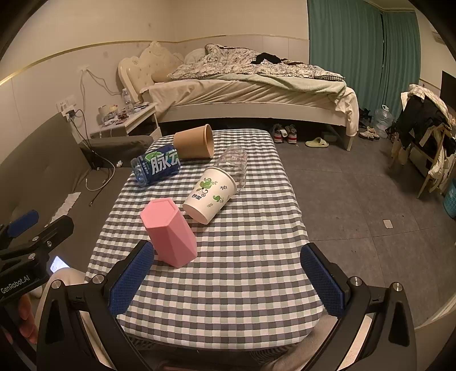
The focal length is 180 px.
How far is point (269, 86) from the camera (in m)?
1.181
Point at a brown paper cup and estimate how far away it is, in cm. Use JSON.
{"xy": [194, 141], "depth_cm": 40.4}
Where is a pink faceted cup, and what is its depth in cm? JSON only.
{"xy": [170, 233], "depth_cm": 20.1}
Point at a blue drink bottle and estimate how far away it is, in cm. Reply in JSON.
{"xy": [157, 167], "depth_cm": 37.1}
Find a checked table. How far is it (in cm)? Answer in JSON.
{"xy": [234, 271], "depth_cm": 23.9}
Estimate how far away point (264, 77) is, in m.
1.161
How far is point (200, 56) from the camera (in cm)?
149.9
